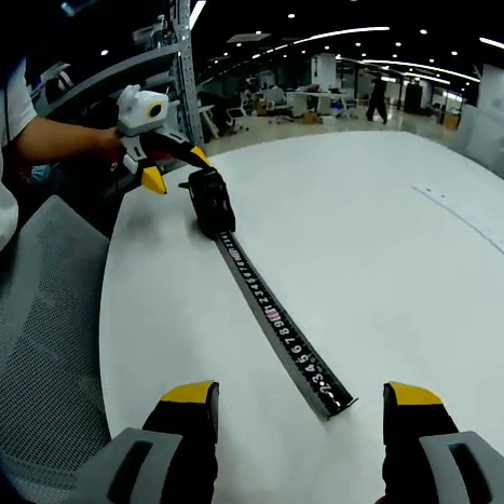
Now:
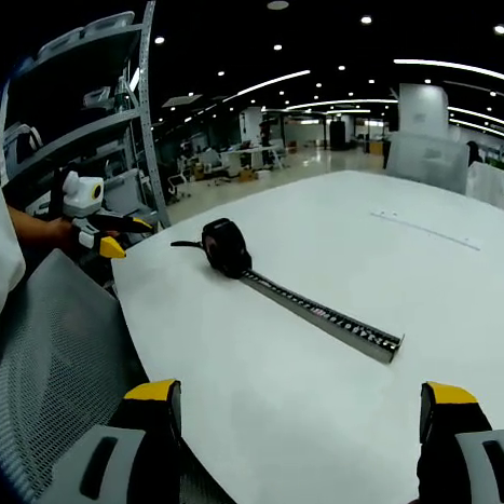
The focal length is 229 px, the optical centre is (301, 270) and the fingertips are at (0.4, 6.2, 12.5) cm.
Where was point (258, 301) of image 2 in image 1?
[219, 275]
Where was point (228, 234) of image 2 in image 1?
[212, 189]
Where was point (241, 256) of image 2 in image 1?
[223, 214]
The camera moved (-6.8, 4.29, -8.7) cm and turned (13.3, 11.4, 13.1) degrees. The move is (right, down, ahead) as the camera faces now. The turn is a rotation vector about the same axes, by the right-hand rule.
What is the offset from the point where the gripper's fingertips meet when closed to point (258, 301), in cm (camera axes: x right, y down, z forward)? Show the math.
In image 1: (219, 275)
Lens distortion: small
With the camera's turn undone = (219, 275) rotated by (-13.3, -11.4, -13.1) degrees = (168, 360)
Parallax in x = 168 − 258 = -90 px
Pixels from centre = 168 − 301 = -133 px
Depth = (focal length × move right − pixels from centre × move ahead) ÷ parallax = (229 × (-6.8) − (-133) × (-8.7)) ÷ (-90) = (-1557.2 − 1157.1) ÷ (-90) = -2714.3 ÷ (-90) = 30.2 cm
Right of the camera = (x − centre x) × depth ÷ focal length = (258 − 301) × 30.2 ÷ 229 = -5.7 cm
Down from the camera = (y − centre y) × depth ÷ focal length = (301 − 270) × 30.2 ÷ 229 = 4.1 cm
Offset = (right, down, depth) − fingertips = (-5.7, 4.1, 30.2) − (0.4, 6.2, 12.5) = (-6.1, -2.1, 17.7) cm
Between the fingers? no
